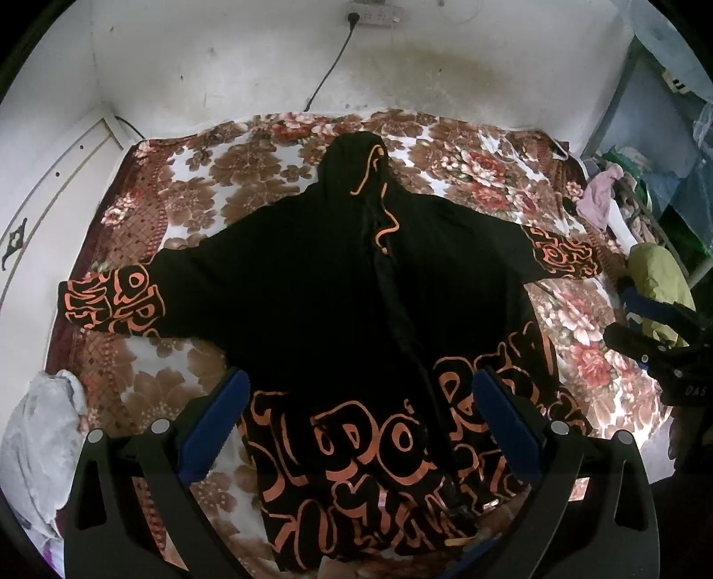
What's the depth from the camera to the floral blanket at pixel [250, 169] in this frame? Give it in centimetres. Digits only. 66.0
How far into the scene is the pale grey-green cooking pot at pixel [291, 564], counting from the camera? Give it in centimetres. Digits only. not visible
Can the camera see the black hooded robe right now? yes
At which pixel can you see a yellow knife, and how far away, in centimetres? no yellow knife visible
